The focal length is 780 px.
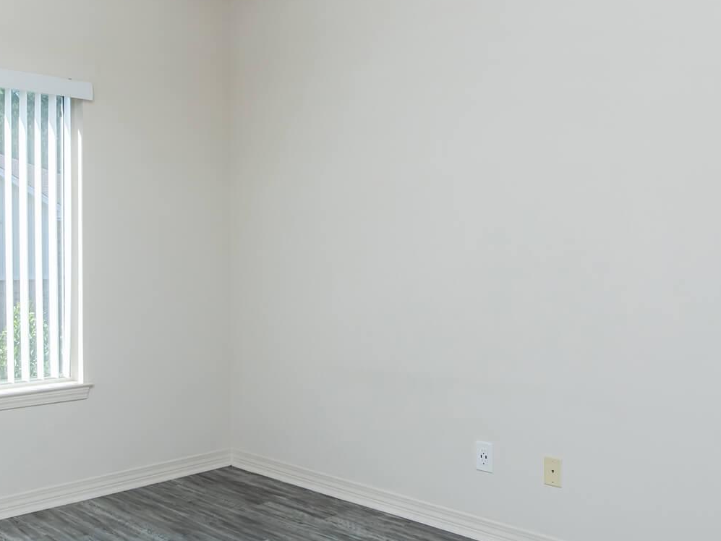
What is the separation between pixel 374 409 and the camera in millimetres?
3877

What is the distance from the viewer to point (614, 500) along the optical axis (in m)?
3.18

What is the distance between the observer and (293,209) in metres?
4.21

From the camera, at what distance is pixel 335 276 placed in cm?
402

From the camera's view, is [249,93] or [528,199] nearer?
[528,199]

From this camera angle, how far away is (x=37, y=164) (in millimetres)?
3574

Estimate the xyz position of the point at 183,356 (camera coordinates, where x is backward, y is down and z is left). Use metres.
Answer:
(-4.22, 0.48, 0.99)

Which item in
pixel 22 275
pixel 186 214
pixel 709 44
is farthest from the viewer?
pixel 186 214

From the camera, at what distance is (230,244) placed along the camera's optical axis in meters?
4.49

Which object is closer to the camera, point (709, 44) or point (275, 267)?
point (709, 44)

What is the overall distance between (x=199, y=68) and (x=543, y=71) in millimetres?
1927

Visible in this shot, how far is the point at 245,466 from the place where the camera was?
4.42 metres

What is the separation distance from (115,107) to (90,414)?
158 centimetres

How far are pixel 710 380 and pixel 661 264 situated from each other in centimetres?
43

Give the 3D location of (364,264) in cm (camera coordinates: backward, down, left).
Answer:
(-391, -3, 1)

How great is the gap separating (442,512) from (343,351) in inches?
34.8

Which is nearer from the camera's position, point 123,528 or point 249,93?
point 123,528

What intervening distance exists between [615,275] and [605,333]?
0.22 m

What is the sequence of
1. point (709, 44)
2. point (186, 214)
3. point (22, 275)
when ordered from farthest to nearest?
1. point (186, 214)
2. point (22, 275)
3. point (709, 44)

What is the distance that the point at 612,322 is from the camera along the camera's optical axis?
10.4 feet

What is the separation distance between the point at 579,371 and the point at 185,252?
6.87 feet

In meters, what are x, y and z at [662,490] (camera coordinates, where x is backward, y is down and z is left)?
(-3.08, 0.78, -1.03)

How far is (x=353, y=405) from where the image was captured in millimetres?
3954
